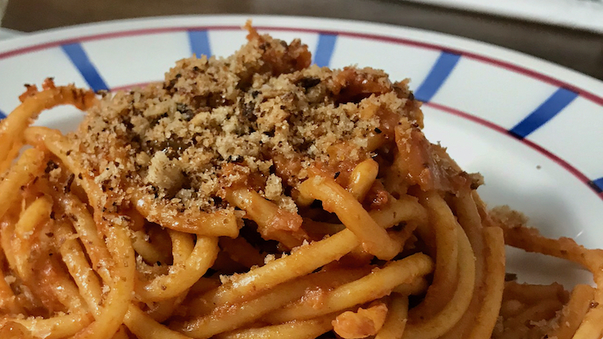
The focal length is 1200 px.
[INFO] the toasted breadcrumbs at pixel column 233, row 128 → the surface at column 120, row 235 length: 1.8 inches
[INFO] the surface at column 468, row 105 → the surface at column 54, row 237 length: 6.0 inches
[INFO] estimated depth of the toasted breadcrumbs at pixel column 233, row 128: 13.1 inches
